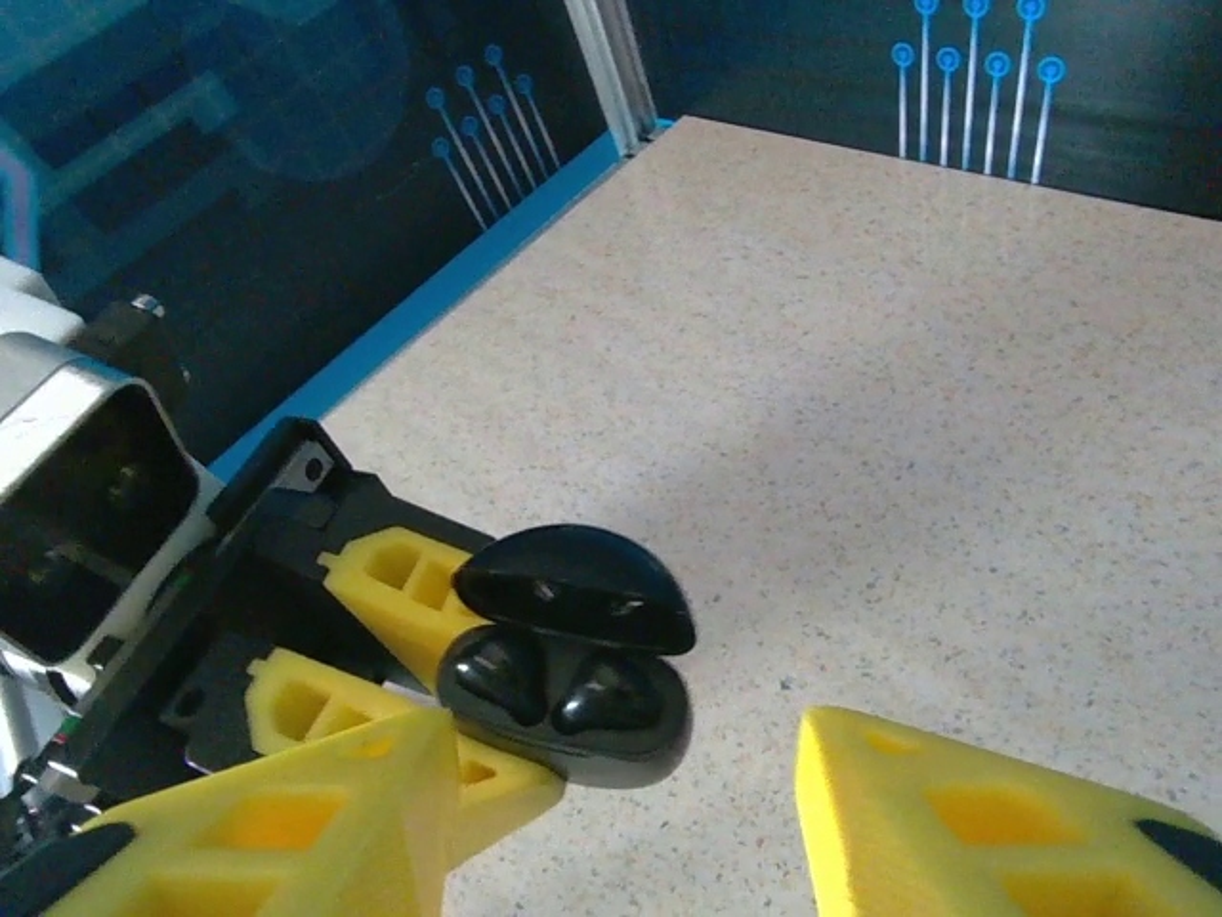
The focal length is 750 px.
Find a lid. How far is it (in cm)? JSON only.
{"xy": [575, 591], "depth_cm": 13.4}
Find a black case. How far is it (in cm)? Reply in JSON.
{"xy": [564, 713], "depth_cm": 13.1}
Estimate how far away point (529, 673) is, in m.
0.136
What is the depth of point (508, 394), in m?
0.601
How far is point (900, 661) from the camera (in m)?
0.381
